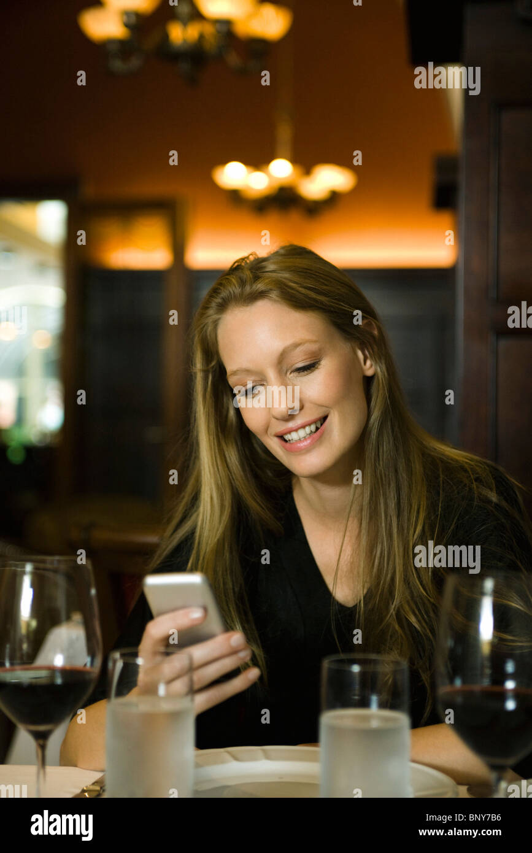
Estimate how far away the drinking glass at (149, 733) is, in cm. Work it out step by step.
Edges: (132, 649), (129, 797)
True size ≈ 11.3 cm
Size in the image = √((132 − 129)² + (797 − 649)²) = 148 px
Focal length ≈ 910 px
Distance = focal length × true size ÷ size in the image = 910 × 11.3 ÷ 148 = 69.5 cm
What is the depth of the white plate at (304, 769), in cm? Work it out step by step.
Edges: (194, 778), (452, 779)
True size ≈ 24.2 cm
Size in the image = √((452 − 194)² + (779 − 778)²) = 258 px
Distance = focal length × true size ÷ size in the image = 910 × 24.2 ÷ 258 = 85.4 cm
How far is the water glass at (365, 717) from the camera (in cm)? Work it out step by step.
Edges: (363, 654), (366, 797)
True size ≈ 10.9 cm
Size in the image = √((366 − 363)² + (797 − 654)²) = 143 px
Distance = focal length × true size ÷ size in the image = 910 × 10.9 ÷ 143 = 69.4 cm
